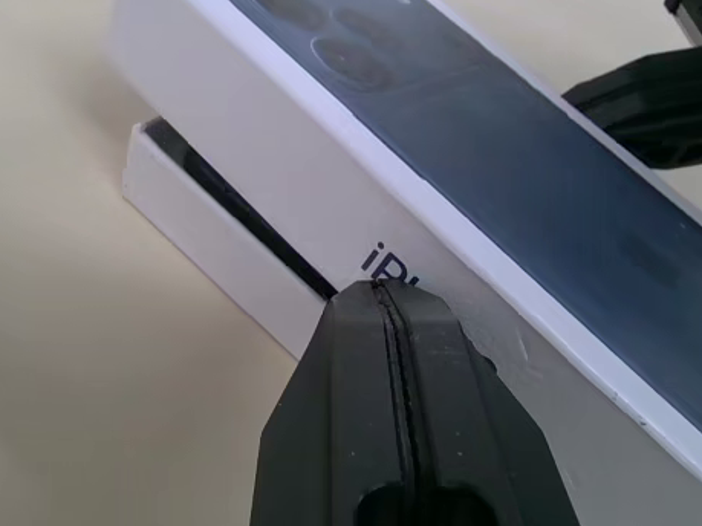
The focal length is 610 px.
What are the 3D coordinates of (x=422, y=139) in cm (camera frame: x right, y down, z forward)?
(1.3, -2.3, 11.1)

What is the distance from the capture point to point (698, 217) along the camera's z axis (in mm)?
157

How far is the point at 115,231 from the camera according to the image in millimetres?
142

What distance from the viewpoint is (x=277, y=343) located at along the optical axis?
141 millimetres

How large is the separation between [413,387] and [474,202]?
0.150 feet

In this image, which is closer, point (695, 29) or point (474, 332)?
point (474, 332)

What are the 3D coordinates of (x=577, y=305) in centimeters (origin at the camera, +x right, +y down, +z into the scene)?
(3.6, 0.7, 9.7)

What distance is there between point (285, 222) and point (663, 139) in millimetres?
124

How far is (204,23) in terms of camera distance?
105mm

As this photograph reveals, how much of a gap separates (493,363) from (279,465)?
0.151 ft

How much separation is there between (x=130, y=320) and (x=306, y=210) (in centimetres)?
5.0

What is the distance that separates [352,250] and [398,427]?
0.047 m

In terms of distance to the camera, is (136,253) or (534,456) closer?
(534,456)

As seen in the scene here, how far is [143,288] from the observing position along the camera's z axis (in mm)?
136

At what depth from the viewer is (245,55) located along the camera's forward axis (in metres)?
0.103

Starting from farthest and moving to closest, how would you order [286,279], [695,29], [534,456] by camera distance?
1. [695,29]
2. [286,279]
3. [534,456]

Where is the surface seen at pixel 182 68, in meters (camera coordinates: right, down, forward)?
(-0.032, -0.037, 0.112)

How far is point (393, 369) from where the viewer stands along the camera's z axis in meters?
0.070

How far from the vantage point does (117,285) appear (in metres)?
0.133

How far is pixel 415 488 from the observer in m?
0.059

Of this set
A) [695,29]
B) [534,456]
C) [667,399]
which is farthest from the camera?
[695,29]

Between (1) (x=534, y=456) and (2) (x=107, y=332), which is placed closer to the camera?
(1) (x=534, y=456)
